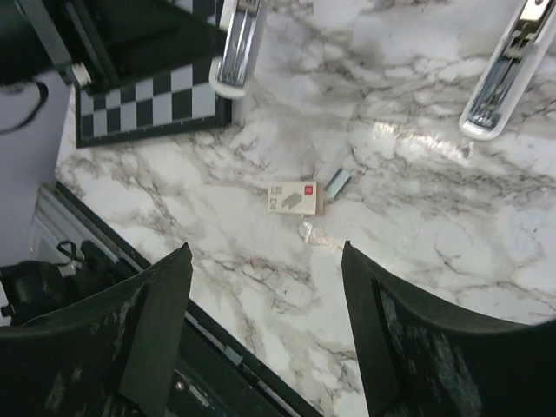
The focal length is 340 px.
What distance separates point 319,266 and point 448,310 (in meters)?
0.25

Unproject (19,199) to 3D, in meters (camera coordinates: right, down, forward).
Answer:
(-0.491, -0.021, 0.634)

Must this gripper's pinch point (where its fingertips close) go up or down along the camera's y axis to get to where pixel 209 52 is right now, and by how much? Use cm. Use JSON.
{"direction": "up", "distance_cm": 12.3}

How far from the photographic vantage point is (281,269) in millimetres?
353

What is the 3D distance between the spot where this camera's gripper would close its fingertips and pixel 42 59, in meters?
0.17

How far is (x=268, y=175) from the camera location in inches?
14.19

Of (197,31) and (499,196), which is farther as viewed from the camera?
(499,196)

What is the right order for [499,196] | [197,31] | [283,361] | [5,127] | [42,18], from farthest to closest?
[5,127] > [283,361] > [499,196] > [197,31] > [42,18]

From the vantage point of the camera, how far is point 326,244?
325 mm

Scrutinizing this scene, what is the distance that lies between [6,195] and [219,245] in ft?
1.58

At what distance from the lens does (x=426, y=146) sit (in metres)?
0.27

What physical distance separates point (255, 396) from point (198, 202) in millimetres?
232

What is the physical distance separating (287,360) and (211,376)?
0.12m

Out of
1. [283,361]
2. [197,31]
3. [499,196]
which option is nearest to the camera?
[197,31]

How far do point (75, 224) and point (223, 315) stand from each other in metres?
0.36

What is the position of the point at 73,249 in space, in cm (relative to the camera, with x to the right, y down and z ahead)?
(-34.8, 6.6, 56.9)

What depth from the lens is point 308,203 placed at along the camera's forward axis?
316mm

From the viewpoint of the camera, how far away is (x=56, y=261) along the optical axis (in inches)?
24.26

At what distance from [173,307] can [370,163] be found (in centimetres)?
22.6

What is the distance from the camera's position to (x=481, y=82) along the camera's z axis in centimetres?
24.3

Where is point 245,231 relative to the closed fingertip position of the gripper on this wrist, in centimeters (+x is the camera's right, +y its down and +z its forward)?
(-3.2, 0.4, 23.0)

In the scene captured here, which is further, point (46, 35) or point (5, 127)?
point (5, 127)

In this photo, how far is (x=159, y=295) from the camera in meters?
0.11

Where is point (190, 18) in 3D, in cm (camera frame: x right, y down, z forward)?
(-5.6, -12.1, 21.3)

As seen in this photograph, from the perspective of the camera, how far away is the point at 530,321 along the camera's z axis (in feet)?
0.78

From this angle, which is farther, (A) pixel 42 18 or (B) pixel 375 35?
(B) pixel 375 35

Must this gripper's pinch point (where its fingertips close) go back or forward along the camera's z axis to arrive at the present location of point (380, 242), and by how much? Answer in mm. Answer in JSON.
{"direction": "forward", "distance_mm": 148}
